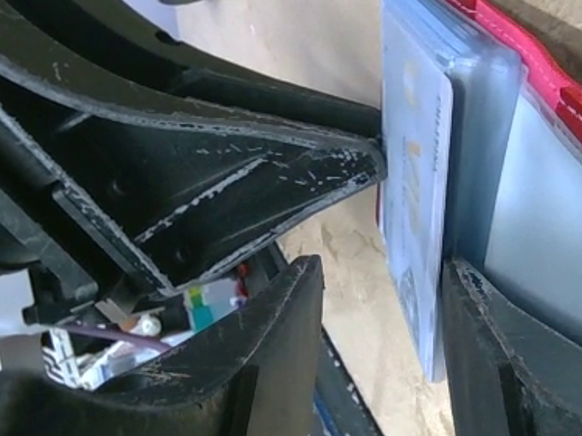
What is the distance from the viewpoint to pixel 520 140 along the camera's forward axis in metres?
0.11

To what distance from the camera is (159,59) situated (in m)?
0.20

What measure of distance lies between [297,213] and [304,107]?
0.03 m

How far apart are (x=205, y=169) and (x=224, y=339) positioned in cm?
10.2

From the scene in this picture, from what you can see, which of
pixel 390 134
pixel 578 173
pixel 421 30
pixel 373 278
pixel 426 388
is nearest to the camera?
pixel 578 173

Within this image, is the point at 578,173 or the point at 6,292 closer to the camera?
the point at 578,173

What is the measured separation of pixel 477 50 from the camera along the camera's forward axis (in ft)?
0.36

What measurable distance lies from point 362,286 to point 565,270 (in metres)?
0.17

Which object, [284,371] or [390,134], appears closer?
[284,371]

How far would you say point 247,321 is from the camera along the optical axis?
0.336 feet

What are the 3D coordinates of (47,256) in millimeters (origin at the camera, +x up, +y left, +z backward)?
(-11, 71, -193)

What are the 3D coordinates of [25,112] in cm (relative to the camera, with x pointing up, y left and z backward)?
(2.9, 7.1, -17.6)

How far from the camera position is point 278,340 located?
96 mm

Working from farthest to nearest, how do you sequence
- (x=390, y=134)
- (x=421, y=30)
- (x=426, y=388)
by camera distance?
(x=426, y=388) → (x=390, y=134) → (x=421, y=30)

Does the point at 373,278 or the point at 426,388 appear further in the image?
the point at 373,278

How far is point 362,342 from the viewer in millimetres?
295

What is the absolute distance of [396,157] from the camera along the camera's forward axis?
0.17m

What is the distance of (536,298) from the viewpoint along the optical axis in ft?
0.39

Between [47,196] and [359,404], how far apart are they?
0.641 feet

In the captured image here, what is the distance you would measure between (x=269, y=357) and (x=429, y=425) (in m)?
0.17

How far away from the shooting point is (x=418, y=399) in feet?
0.79

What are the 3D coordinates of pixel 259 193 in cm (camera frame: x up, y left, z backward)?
(0.8, 0.9, -19.4)

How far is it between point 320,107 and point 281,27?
0.402ft
